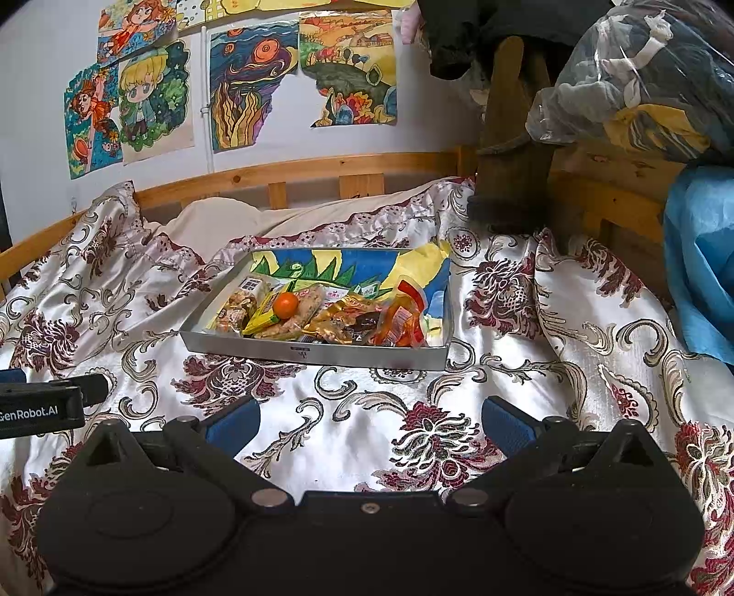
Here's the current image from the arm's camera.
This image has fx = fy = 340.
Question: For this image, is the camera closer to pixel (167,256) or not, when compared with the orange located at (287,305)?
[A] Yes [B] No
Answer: [B]

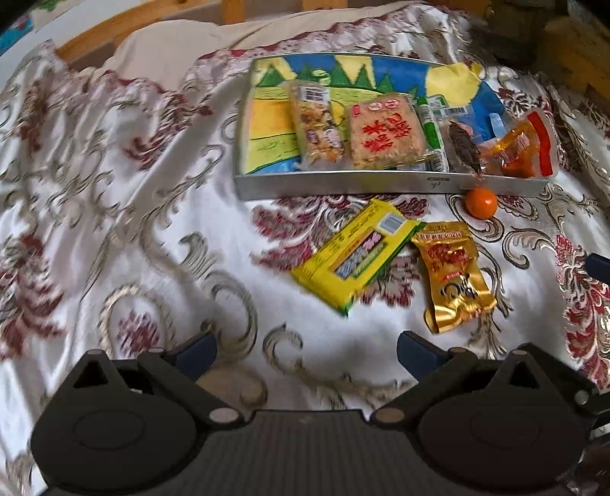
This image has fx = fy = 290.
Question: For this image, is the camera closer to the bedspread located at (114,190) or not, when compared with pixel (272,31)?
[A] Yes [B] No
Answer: [A]

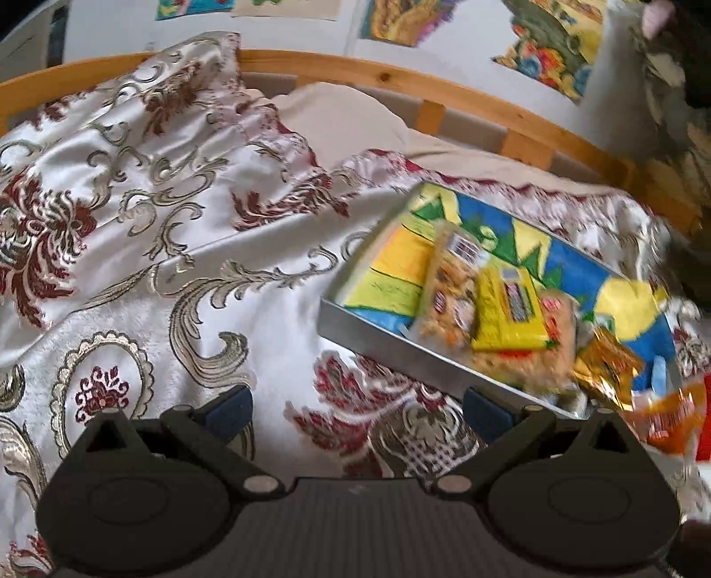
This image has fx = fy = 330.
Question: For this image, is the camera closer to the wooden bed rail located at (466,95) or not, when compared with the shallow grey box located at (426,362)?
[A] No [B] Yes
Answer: [A]

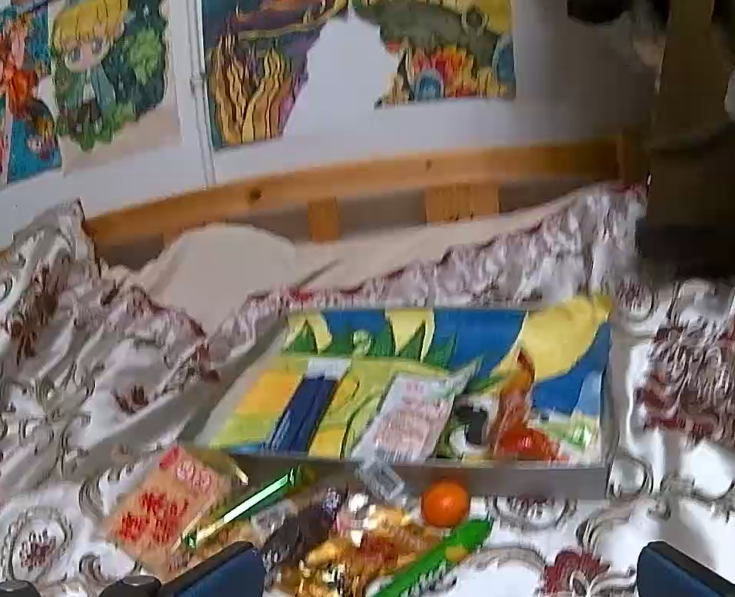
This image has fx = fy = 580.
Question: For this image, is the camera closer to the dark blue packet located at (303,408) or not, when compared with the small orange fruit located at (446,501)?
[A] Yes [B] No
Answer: [B]

